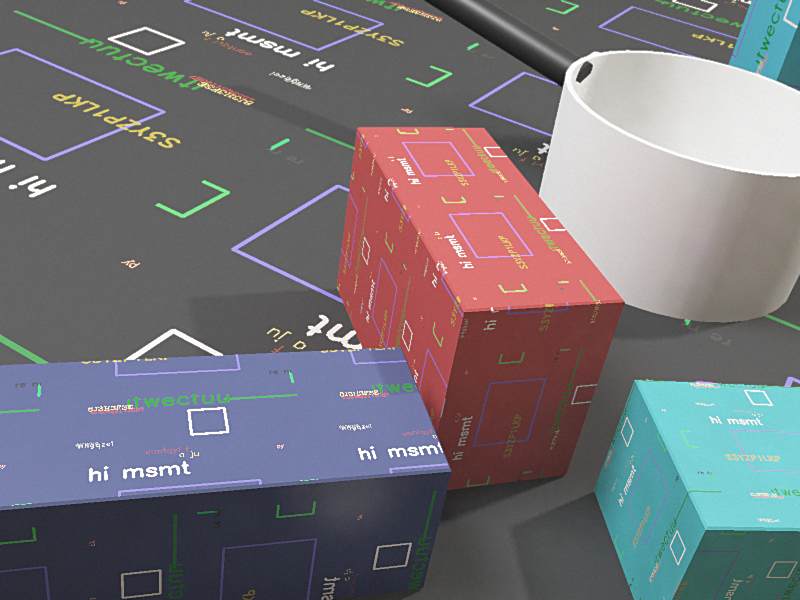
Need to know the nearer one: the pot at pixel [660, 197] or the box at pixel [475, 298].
box

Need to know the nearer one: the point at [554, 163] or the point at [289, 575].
point at [289, 575]

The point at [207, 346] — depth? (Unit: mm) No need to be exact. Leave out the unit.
454

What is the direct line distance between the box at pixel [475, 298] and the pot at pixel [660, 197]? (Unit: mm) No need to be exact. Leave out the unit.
194

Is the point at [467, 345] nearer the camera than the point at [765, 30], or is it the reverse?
point at [467, 345]

